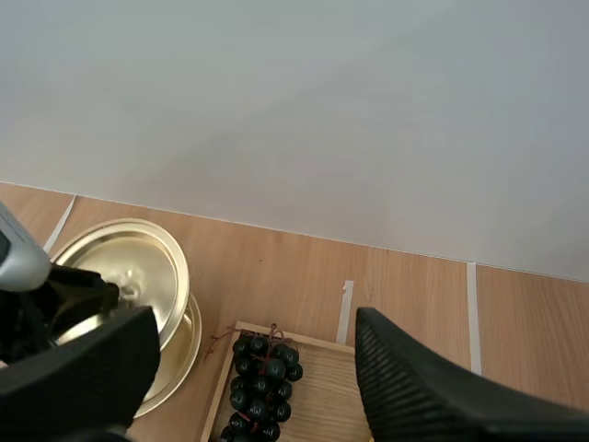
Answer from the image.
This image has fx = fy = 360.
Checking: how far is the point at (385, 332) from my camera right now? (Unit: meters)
0.092
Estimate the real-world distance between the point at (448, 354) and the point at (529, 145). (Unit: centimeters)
26.3
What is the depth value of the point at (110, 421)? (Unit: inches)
3.5
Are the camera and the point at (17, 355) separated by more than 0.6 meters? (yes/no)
no
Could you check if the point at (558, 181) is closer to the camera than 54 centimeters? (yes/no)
yes
